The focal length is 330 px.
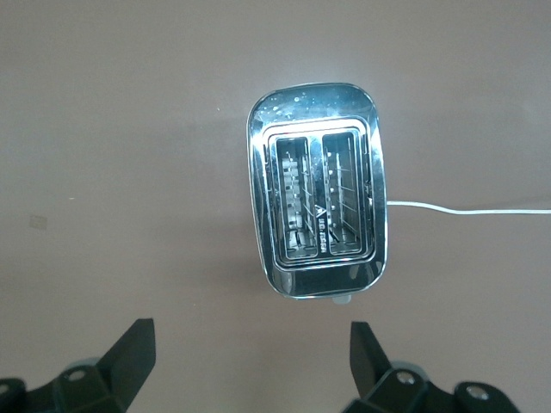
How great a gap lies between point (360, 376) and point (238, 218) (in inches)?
17.83

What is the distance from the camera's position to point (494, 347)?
1.981ft

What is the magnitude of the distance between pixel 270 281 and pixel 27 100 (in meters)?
0.498

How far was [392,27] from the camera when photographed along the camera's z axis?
536 mm

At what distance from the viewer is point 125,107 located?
1.780ft

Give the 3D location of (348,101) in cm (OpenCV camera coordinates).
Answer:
(7.8, -11.9, 36.9)

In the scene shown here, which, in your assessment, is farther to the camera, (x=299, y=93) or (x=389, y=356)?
(x=389, y=356)

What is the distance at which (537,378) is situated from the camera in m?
0.612

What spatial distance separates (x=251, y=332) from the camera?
1.942ft

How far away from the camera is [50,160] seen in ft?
1.801

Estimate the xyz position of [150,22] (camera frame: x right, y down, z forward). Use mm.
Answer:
(-204, -297, 529)

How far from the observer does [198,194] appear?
561mm

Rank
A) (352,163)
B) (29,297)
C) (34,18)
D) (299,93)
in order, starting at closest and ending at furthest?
1. (299,93)
2. (352,163)
3. (34,18)
4. (29,297)

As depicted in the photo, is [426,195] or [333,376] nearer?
[426,195]

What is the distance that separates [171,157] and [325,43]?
1.023ft

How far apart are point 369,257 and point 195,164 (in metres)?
0.321

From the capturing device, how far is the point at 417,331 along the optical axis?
0.598 meters

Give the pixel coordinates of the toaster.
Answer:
[314, 194]
